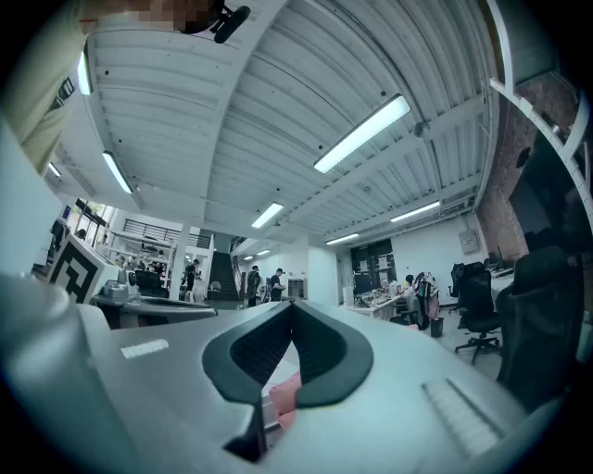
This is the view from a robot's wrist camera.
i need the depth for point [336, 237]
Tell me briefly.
Close to 15.6 ft.

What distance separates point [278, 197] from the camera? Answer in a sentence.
I'd estimate 9.7 ft.

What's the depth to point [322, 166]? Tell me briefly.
5.3 ft from the camera.

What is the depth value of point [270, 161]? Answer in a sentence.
Its depth is about 6.7 ft.

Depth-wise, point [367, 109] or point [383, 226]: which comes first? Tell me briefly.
Looks like point [367, 109].

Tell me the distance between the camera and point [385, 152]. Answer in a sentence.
Its depth is about 5.5 ft.

